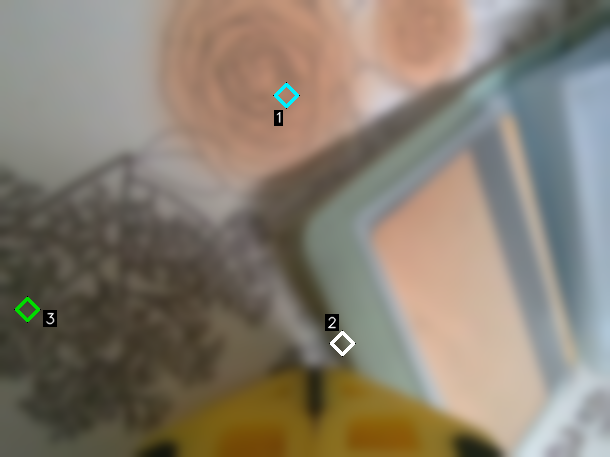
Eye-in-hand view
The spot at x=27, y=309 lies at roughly 0.07 m from the camera.
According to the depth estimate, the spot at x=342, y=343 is 0.09 m from the camera.
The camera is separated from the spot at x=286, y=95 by 0.08 m.
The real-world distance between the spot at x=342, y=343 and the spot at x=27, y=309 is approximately 0.06 m.
